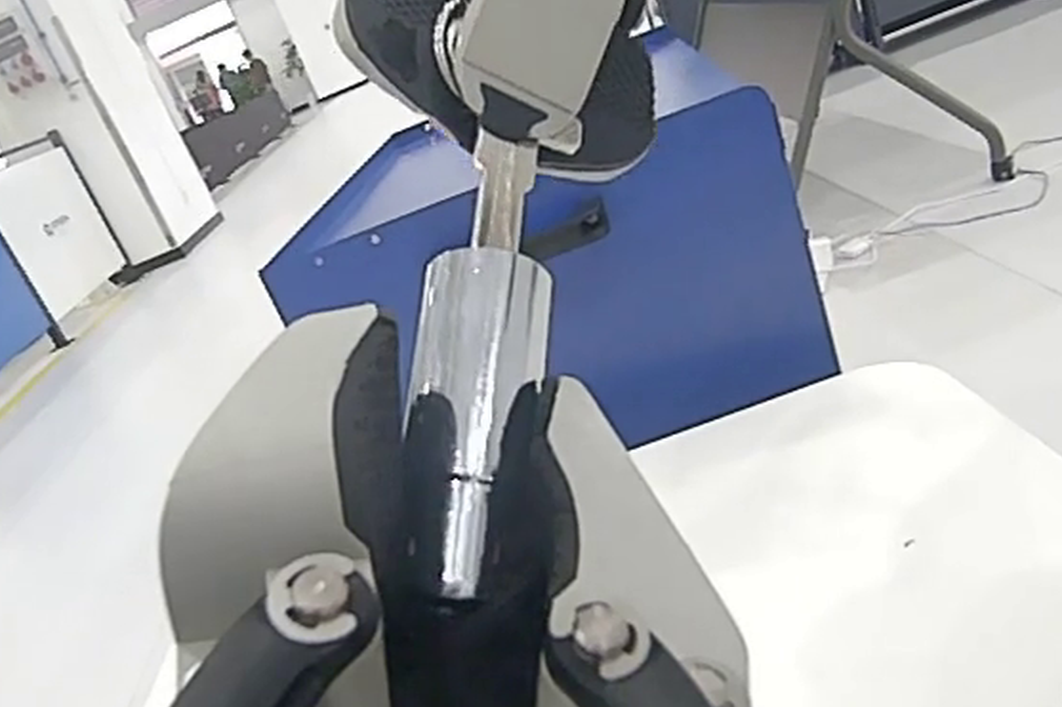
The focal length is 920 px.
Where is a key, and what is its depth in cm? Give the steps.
Position in the image: (500, 195)
Edge pixels: (501, 248), (506, 141)
Size in pixels = √((506 − 501)² + (248 − 141)²) = 107 px
True size ≈ 1.8 cm
Distance from the camera = focal length × true size / size in pixels = 920 × 1.8 / 107 = 15.5 cm
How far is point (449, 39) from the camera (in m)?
0.154
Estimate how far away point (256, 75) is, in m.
7.738
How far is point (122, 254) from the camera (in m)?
6.627
